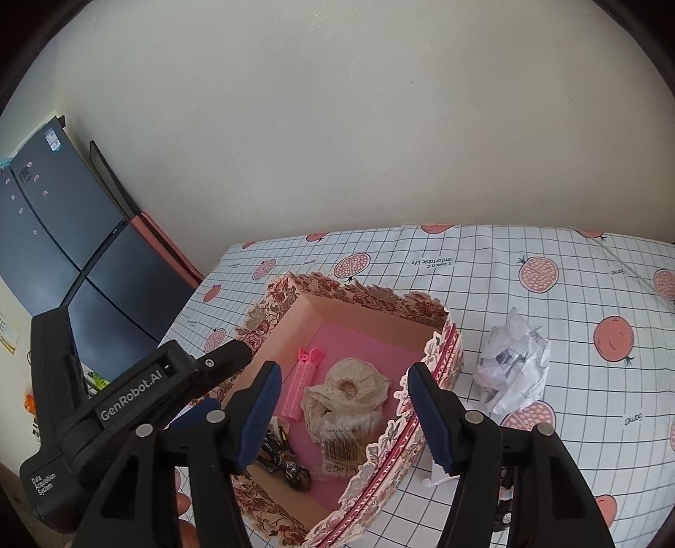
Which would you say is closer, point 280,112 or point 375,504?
point 375,504

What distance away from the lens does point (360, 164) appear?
18.71 inches

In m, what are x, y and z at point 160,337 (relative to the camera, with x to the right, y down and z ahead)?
(-1.103, 0.240, 1.278)

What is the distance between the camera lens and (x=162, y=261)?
130.2 cm

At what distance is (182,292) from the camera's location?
144.5cm

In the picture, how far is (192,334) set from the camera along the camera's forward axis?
1.950ft

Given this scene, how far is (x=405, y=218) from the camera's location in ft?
1.76

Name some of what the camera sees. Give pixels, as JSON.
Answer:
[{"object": "dark refrigerator", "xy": [63, 252]}]

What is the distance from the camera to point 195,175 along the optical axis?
0.72m

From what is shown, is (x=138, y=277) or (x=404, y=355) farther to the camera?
(x=138, y=277)

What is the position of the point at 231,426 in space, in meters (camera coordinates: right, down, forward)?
(-0.035, 0.041, 0.070)

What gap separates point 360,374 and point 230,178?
26.96 inches

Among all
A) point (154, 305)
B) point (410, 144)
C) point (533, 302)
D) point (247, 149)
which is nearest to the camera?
point (533, 302)

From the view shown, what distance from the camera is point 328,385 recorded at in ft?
0.93

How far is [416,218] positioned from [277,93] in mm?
401

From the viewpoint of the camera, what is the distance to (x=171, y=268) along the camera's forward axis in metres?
1.36

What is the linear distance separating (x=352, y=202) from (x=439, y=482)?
55.2cm

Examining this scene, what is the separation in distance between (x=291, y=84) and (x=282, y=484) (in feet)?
2.10
